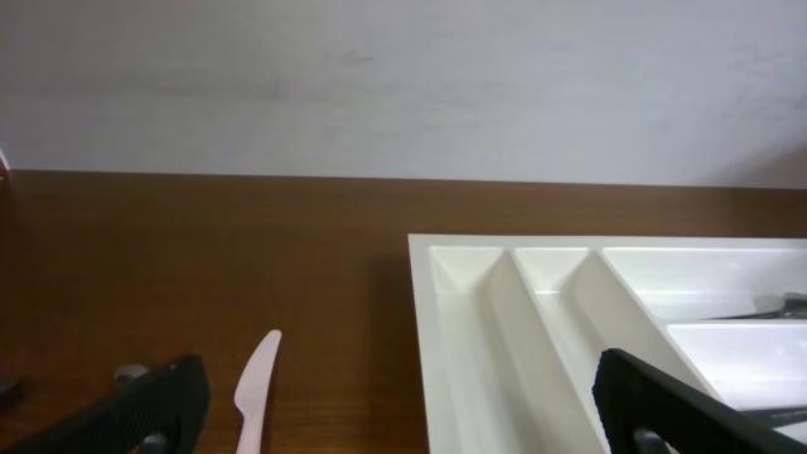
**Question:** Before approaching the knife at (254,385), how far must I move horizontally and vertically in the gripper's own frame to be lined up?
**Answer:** 10.5 centimetres to the left / 15.1 centimetres down

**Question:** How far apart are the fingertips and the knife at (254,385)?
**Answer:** approximately 22.8 centimetres

